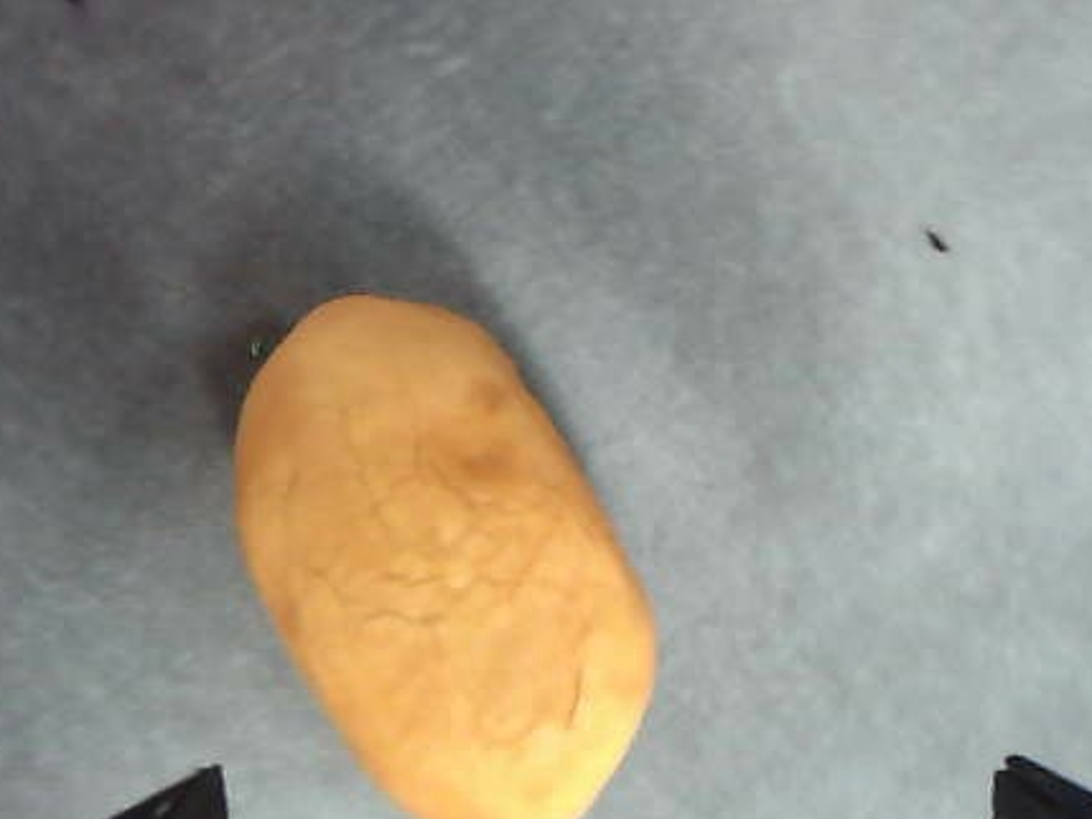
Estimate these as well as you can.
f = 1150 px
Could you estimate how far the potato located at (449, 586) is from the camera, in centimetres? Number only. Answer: 16.9
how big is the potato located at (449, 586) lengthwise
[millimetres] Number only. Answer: 91
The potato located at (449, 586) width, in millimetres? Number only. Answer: 52
